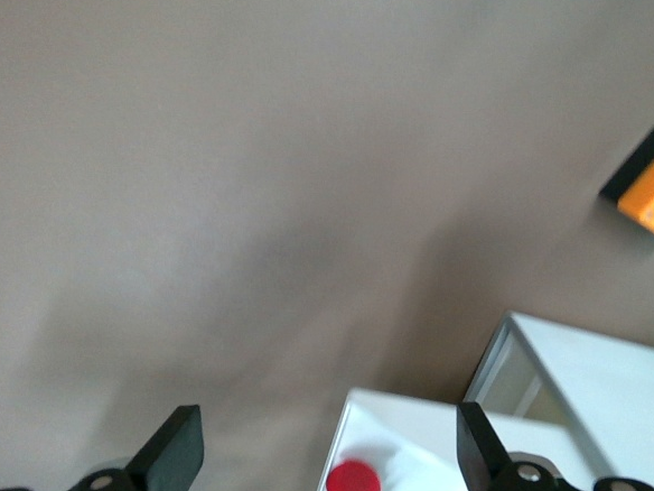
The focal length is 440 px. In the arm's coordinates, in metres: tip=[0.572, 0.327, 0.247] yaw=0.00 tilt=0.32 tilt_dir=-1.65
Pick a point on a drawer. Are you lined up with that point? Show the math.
Drawer: at (435, 443)
Where the gripper would land: (349, 203)
Offset right in the picture ≈ 0.057 m
Offset up in the picture ≈ -0.100 m
Picture right, in the arm's axes = (cos(yaw), sin(yaw)) = (cos(0.00), sin(0.00)) = (1.000, 0.000)
Picture up, in the arm's axes = (-sin(yaw), cos(yaw)) = (0.000, 1.000)
Move = offset right × picture right + offset up × picture up = 0.057 × (1.000, 0.000) + (-0.100) × (0.000, 1.000) = (0.057, -0.100) m
Target = tip + move = (0.572, 0.327) + (0.057, -0.100) = (0.629, 0.227) m
Length of the move = √(0.057² + (-0.100)²) = 0.115 m
Lined up (within 0.02 m)? 0.115 ≥ 0.02, so no
